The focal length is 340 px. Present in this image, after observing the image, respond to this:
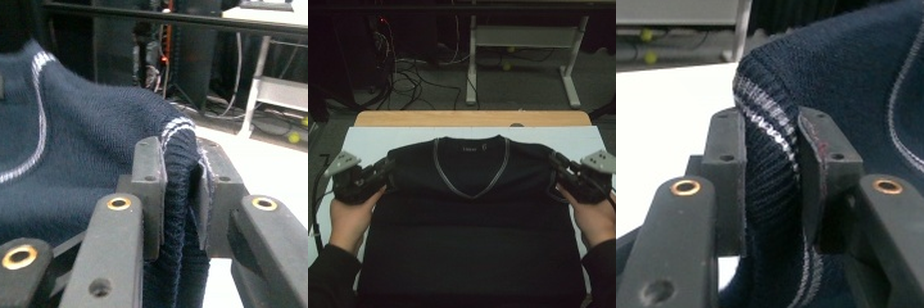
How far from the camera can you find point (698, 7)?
1636mm

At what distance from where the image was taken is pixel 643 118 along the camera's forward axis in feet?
1.151

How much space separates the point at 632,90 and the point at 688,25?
1696mm

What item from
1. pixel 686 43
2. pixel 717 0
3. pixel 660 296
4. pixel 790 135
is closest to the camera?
pixel 660 296

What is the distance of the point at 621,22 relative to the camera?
150.1 cm

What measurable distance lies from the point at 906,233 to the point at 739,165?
4.1 cm

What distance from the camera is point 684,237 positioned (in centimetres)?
6.1

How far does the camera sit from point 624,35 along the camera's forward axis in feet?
6.065

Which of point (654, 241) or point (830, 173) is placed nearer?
point (654, 241)

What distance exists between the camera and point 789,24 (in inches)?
89.38

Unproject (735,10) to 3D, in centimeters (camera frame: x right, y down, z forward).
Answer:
(-17.6, -73.7, 174.9)

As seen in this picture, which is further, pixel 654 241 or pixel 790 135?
pixel 790 135

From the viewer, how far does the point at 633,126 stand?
339 mm

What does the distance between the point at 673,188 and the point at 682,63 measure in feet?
6.044

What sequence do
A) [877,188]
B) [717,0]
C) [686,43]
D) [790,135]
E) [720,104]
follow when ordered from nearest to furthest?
[877,188] < [790,135] < [720,104] < [717,0] < [686,43]

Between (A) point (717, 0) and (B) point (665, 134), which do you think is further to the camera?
(A) point (717, 0)

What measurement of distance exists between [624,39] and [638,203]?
1854 mm

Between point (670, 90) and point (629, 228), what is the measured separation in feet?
0.760

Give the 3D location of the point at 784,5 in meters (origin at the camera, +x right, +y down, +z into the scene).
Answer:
(0.091, -0.944, 2.188)

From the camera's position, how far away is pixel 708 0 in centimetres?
163.9

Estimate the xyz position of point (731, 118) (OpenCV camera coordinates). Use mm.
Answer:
(-13, -12, 112)

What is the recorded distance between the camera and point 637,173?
291 mm

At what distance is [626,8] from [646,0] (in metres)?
0.096
